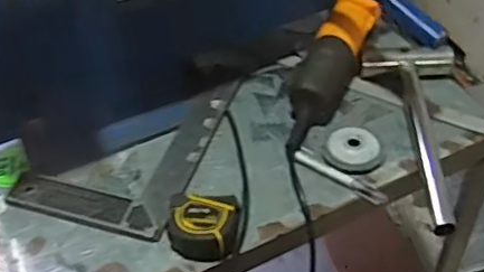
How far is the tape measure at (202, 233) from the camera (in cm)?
70.1
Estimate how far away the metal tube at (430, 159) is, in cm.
79.1
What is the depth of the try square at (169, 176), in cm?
81.2
